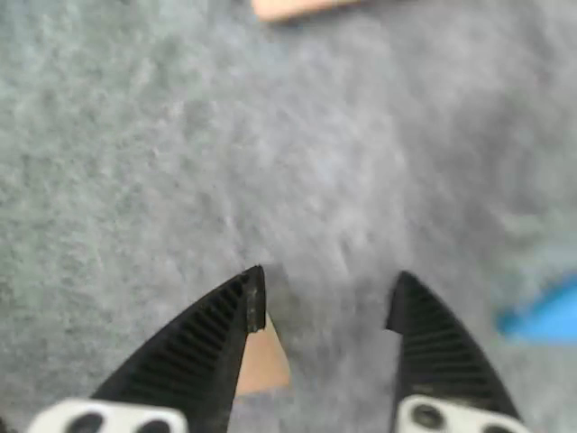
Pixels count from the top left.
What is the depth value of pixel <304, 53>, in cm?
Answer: 9.7 centimeters.
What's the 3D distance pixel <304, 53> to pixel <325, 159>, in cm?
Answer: 2.7 centimeters.
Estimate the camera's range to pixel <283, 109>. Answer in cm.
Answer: 10.3 centimeters.
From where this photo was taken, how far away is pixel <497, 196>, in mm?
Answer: 116 millimeters.
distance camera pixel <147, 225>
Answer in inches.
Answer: 4.6 inches.
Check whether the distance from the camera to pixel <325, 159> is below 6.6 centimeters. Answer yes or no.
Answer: No.
